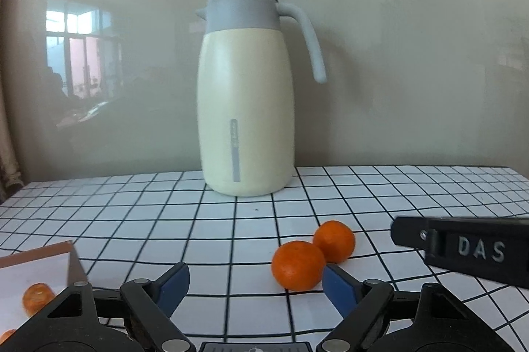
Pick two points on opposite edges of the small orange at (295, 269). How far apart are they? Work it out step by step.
True size ≈ 3.9 cm
Opposite edges: (290, 290), (304, 241)
Size in the image = sqrt((304 - 290)^2 + (290 - 241)^2) = 51 px
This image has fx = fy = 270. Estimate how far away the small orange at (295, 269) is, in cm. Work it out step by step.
Distance from the camera = focal length * true size / size in the image = 270 * 3.9 / 51 = 20.6 cm
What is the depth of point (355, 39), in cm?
38.6
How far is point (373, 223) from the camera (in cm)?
29.1
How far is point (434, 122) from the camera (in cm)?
44.6
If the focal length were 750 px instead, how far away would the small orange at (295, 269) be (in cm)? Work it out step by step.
Distance from the camera = focal length * true size / size in the image = 750 * 3.9 / 51 = 57.4 cm
